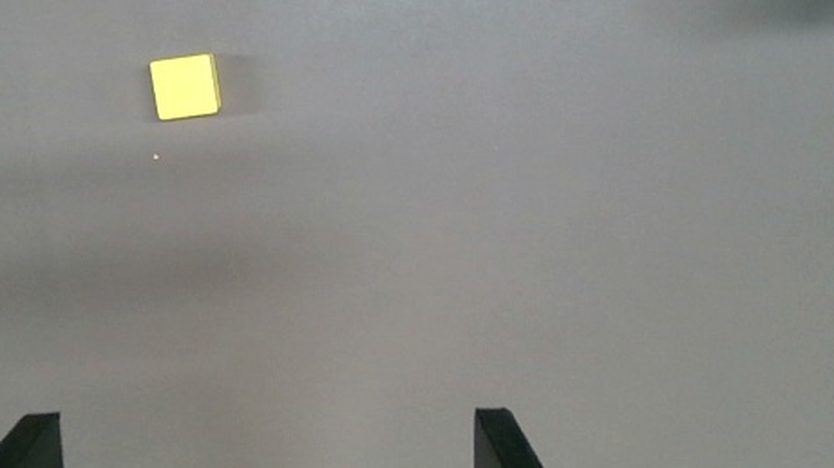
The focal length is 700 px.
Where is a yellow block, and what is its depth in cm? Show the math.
Position in the image: (185, 84)
Edges: (155, 91), (217, 83)
Size in the image = √((217 − 155)² + (91 − 83)²) = 63 px
Real size ≈ 5.3 cm
Depth = focal length × real size ÷ size in the image = 700 × 5.3 ÷ 63 = 58.9 cm
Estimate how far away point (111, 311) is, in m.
0.67
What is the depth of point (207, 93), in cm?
58.2
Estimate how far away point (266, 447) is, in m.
0.70
